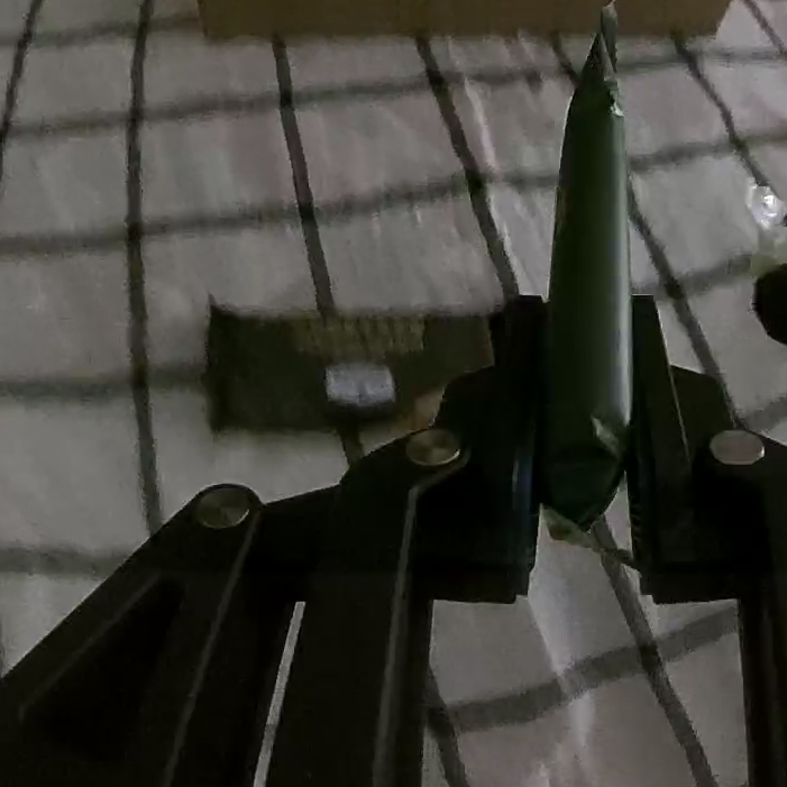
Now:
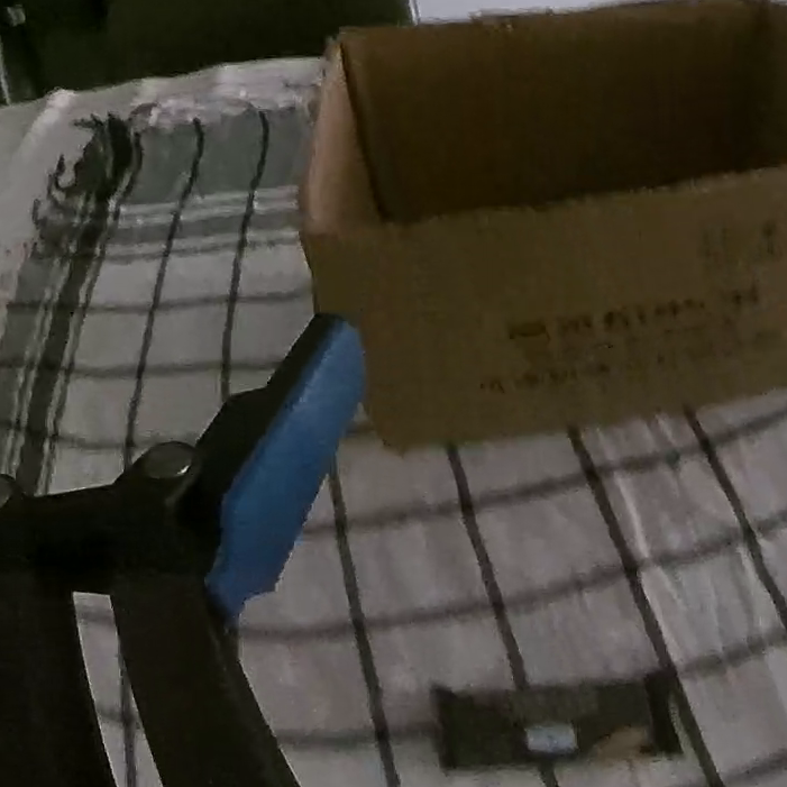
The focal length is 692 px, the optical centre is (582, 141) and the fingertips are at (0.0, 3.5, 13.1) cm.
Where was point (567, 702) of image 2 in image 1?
[383, 333]
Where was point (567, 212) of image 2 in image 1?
out of view
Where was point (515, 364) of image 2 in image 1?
out of view
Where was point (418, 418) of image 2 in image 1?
out of view
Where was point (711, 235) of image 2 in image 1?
out of view
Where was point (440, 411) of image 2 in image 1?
out of view
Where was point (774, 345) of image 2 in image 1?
out of view
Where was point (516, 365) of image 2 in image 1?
out of view
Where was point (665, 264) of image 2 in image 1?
out of view
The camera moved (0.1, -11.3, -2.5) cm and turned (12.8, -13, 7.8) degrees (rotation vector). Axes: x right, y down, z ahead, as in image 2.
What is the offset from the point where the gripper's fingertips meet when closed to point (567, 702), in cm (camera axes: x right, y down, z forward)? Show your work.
Same point in image 1: (383, 333)
Lens distortion: too large to triangulate
Depth ~ 19.6 cm
Right of the camera ~ -0.6 cm
Down from the camera ~ 21.0 cm
From the fingertips = (right, down, depth) - fingertips = (-0.6, 21.0, 19.6) - (0.0, 3.5, 13.1) = (-0.6, 17.5, 6.5) cm
Between the fingers? no
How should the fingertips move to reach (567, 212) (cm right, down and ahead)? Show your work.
Same point in image 1: out of view, so can't triangulate
Depth ~ 22.2 cm
Right of the camera = (x - centre x) * depth / focal length = (567 - 582) * 22.2 / 692 = -0.5 cm
Down from the camera = (y - centre y) * depth / focal length = (212 - 141) * 22.2 / 692 = 2.3 cm
From the fingertips = (right, down, depth) - fingertips = (-0.5, 2.3, 22.2) - (0.0, 3.5, 13.1) = (-0.5, -1.2, 9.1) cm
Between the fingers? no
